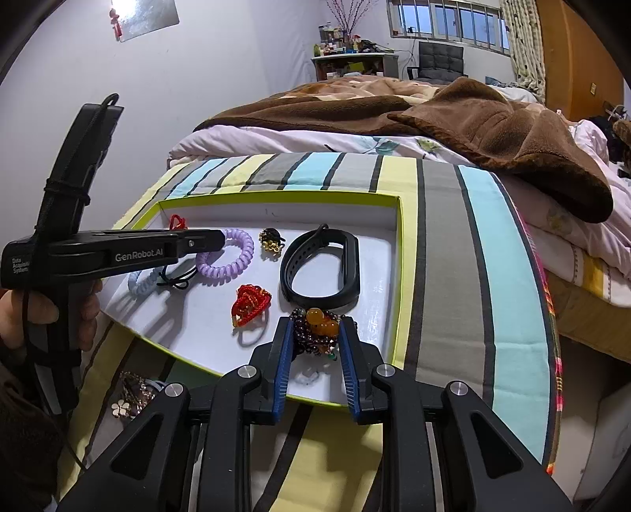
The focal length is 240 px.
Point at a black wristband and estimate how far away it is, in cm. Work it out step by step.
Location: (307, 244)
Opposite edges: (280, 266), (359, 266)
Apparent size = 359 − 280 = 79 px
Real size ≈ 5.4 cm
Depth = focal length × real size / apparent size = 240 × 5.4 / 79 = 16.4 cm
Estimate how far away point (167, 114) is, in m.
0.980
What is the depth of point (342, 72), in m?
1.853
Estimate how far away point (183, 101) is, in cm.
102.5
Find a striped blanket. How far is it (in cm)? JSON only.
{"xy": [476, 305], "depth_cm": 13.7}
